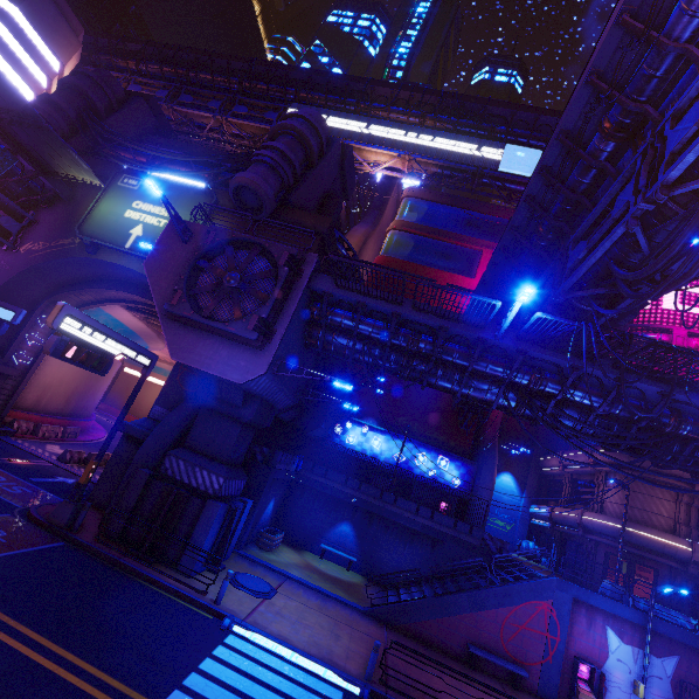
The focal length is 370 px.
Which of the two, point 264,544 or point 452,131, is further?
point 452,131

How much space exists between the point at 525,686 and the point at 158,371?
211 feet

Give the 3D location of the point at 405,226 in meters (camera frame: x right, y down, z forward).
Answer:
(6.04, -13.49, 40.83)

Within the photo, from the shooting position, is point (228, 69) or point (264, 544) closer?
point (264, 544)

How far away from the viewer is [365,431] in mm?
32789

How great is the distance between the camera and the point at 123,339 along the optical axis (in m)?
14.2

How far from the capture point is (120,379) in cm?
6694

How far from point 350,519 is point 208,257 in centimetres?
1862

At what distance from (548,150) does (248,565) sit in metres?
21.6

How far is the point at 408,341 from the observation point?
51.9 ft

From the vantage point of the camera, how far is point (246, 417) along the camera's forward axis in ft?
54.2

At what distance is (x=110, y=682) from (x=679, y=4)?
1981 centimetres

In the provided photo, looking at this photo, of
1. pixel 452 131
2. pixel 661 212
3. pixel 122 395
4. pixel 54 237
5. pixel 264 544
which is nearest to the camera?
pixel 661 212

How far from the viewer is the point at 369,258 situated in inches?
2294

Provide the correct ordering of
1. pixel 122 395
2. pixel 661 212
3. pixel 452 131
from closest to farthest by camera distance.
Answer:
pixel 661 212, pixel 452 131, pixel 122 395

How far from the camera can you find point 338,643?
13553 millimetres

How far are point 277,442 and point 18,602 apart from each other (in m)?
18.0

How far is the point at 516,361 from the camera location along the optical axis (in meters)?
14.5

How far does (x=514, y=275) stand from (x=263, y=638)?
61.6 feet

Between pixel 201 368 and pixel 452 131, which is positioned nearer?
pixel 201 368

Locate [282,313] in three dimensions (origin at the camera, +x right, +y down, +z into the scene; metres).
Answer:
(-2.71, -1.44, 14.99)

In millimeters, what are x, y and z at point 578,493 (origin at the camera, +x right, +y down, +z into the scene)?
(18329, 11570, 30353)

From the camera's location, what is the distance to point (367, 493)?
25241 mm
